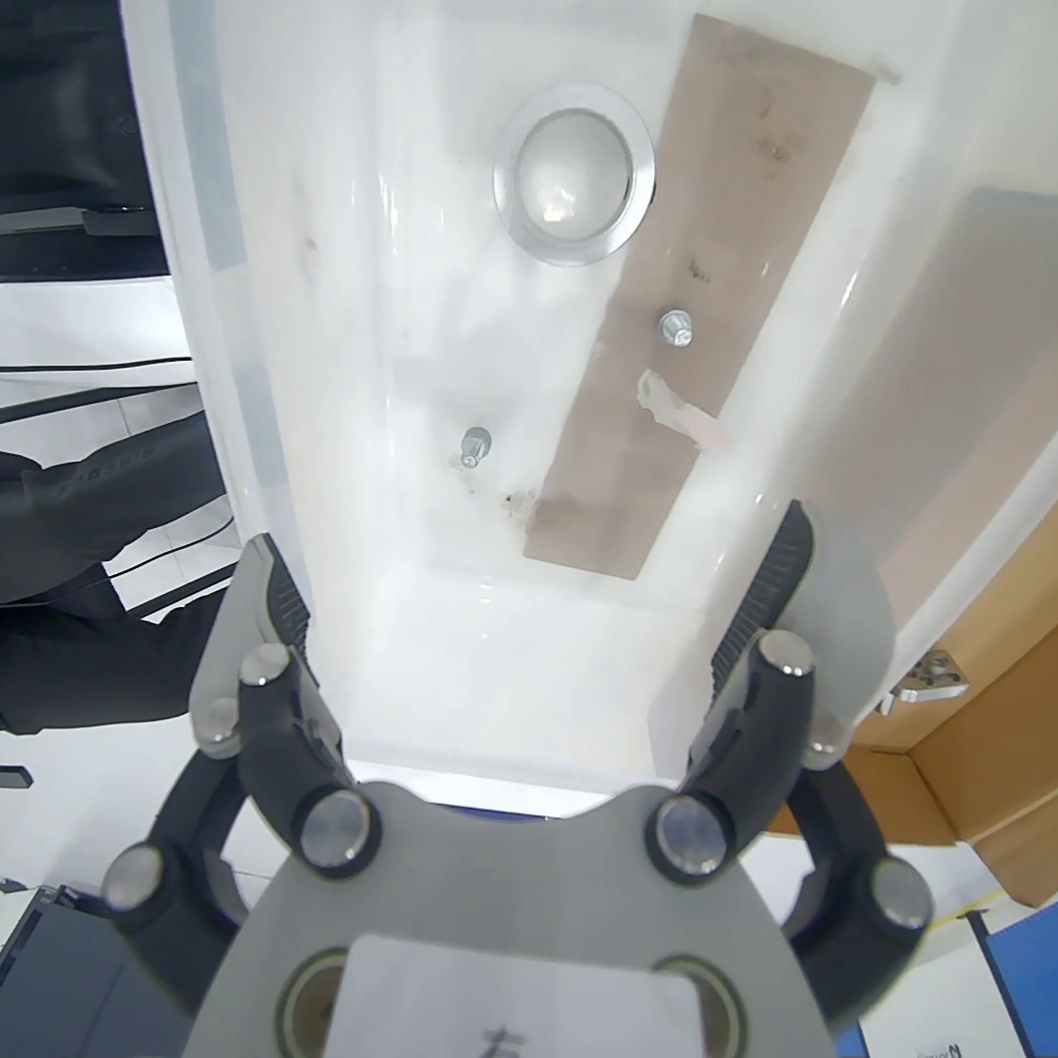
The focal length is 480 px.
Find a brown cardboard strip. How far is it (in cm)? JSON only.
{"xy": [753, 182], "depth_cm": 15.7}
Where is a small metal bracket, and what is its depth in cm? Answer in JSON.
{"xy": [929, 674], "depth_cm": 26.6}
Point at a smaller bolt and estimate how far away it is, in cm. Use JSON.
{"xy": [473, 441], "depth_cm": 21.6}
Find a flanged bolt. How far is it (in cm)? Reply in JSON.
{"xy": [674, 325], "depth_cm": 17.8}
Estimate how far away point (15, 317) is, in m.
0.55
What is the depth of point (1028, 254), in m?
0.13
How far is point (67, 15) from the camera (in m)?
0.38
